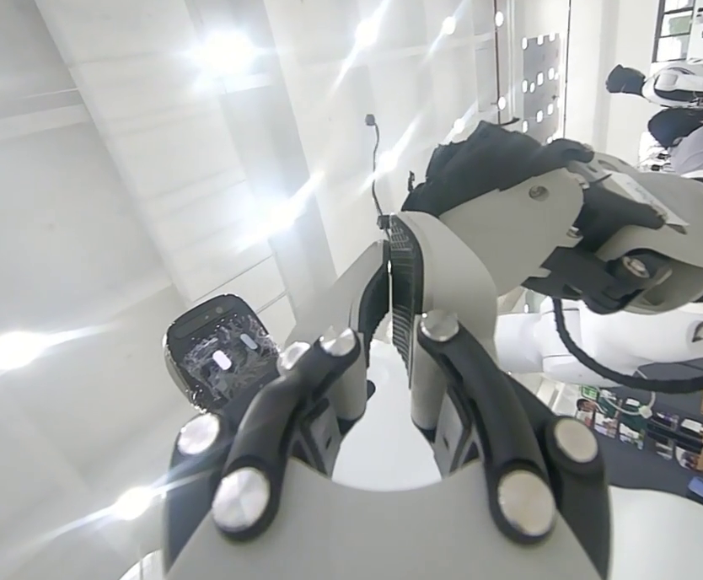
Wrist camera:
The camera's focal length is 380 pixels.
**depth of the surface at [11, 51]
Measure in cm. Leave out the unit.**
353.0

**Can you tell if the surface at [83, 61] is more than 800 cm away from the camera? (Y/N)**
N

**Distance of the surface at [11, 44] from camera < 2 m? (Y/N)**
N

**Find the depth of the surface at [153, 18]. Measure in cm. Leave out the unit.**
394.0

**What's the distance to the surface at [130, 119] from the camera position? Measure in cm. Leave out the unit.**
414.0

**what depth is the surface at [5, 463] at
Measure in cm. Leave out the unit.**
422.0

